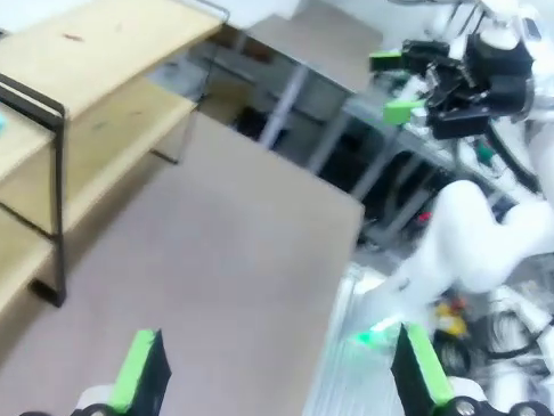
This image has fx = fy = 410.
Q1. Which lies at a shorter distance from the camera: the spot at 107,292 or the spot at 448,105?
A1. the spot at 448,105

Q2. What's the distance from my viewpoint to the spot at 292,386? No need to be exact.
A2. 65 cm

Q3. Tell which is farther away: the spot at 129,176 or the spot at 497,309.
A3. the spot at 497,309

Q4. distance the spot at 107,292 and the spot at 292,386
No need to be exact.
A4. 34 cm

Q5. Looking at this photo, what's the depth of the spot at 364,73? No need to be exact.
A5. 190 cm

